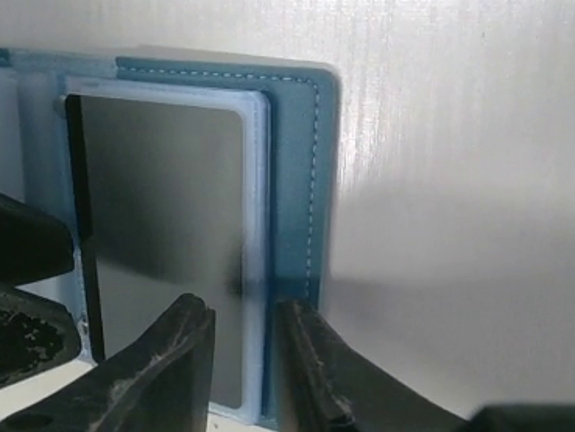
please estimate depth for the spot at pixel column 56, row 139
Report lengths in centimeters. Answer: 17.6 cm
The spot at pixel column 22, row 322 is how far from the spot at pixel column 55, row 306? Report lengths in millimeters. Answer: 9 mm
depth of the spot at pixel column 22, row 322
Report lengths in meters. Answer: 0.140 m
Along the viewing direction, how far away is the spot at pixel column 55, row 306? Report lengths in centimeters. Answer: 14.7 cm
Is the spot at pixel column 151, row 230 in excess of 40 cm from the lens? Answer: no
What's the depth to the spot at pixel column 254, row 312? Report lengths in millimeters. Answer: 167 mm
